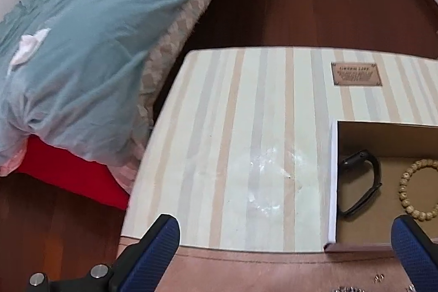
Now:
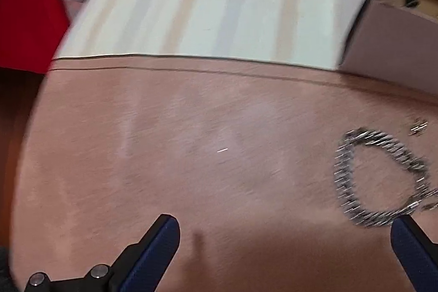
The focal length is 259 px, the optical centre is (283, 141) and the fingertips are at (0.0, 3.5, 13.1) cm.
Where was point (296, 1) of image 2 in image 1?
[293, 200]
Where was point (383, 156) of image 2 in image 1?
out of view
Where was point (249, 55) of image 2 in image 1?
[267, 249]
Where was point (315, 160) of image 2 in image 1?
out of view
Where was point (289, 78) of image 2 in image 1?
[293, 262]
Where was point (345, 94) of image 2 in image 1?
[329, 267]
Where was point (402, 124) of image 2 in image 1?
[368, 278]
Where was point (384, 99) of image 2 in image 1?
[357, 263]
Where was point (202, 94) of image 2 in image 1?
[240, 275]
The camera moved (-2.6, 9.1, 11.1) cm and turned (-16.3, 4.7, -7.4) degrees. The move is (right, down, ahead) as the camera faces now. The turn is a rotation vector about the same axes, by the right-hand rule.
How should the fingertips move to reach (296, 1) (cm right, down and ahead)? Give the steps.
Match in image 1: (293, 200)
Lens distortion: too large to triangulate
Depth ~ 18.2 cm
Right of the camera ~ 1.0 cm
Down from the camera ~ -11.0 cm
From the fingertips = (right, down, depth) - fingertips = (1.0, -11.0, 18.2) - (0.0, 3.5, 13.1) = (1.0, -14.5, 5.1) cm
If I closed now, would that point be between the fingertips? no
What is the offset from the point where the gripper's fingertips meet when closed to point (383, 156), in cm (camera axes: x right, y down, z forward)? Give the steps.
Match in image 1: out of view, so can't triangulate
Depth ~ 15.5 cm
Right of the camera ~ 6.3 cm
Down from the camera ~ 1.0 cm
From the fingertips = (right, down, depth) - fingertips = (6.3, 1.0, 15.5) - (0.0, 3.5, 13.1) = (6.3, -2.5, 2.4) cm
If I closed now, would that point be between the fingertips? no
